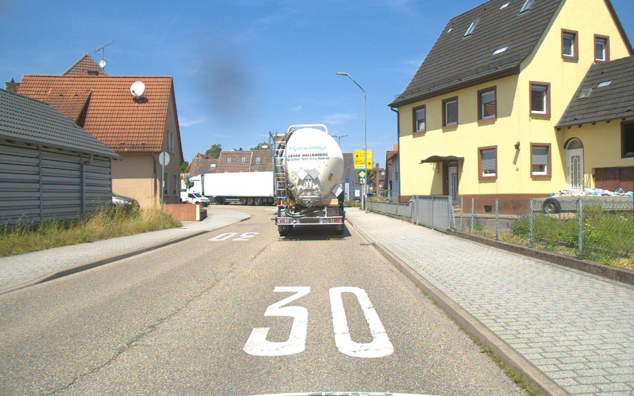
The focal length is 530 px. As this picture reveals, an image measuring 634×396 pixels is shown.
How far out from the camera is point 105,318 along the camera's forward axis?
6635 mm

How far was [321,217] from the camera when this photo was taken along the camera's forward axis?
58.4 ft

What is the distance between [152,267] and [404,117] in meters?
24.8

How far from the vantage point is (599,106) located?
24658mm

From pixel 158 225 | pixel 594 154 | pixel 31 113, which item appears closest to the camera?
pixel 31 113

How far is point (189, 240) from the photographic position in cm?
1911

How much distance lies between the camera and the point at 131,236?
19443 mm

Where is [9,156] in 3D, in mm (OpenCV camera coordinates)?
(-8904, -1035, 15177)

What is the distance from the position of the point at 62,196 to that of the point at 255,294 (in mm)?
12638

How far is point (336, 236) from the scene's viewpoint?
19762mm

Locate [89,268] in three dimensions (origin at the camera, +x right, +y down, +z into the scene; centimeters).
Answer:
(-489, 148, 1123)

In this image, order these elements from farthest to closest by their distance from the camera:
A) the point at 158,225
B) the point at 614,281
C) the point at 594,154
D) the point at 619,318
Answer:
the point at 594,154, the point at 158,225, the point at 614,281, the point at 619,318

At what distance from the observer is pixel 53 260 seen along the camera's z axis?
12041mm

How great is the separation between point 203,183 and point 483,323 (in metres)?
69.0

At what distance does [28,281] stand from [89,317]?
10.9 feet

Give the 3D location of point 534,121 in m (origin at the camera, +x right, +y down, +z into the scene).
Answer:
(10.14, -3.35, 25.53)

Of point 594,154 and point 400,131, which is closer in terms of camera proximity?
point 594,154

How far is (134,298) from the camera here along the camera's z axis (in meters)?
7.98

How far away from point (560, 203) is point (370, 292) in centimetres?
1180

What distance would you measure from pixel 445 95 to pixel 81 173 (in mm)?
19546

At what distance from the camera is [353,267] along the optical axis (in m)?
11.4

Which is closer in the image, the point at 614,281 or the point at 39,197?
the point at 614,281
